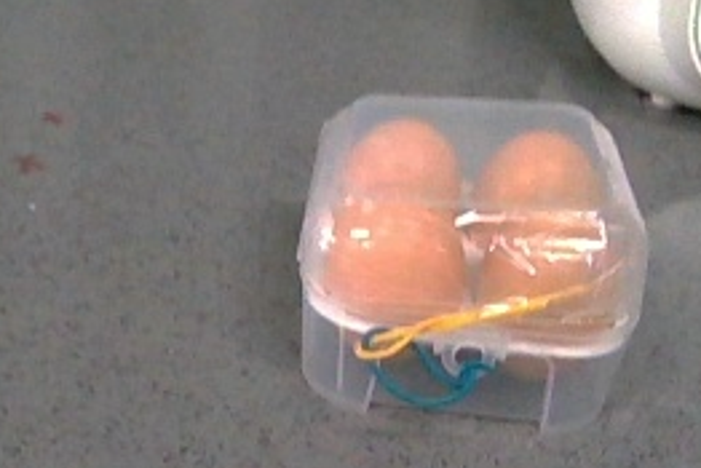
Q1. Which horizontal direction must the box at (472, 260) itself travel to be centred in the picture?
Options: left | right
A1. left

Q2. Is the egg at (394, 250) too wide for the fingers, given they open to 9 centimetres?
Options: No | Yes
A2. No

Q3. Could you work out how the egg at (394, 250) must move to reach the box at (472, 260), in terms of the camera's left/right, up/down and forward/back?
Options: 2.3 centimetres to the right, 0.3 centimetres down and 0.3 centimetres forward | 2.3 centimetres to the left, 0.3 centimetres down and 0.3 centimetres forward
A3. 2.3 centimetres to the right, 0.3 centimetres down and 0.3 centimetres forward

